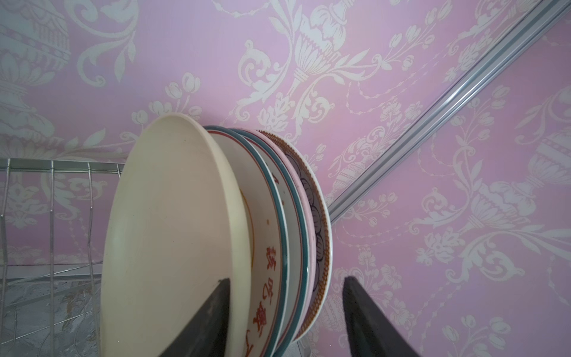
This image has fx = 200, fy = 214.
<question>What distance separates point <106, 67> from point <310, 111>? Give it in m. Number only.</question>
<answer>0.277</answer>
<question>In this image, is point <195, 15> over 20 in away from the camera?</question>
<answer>no</answer>
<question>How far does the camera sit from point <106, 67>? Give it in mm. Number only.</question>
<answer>226</answer>
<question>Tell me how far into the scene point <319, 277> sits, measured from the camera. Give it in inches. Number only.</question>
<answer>5.9</answer>
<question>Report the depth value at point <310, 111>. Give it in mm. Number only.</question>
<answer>355</answer>
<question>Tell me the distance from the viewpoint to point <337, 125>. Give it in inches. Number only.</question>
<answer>15.6</answer>
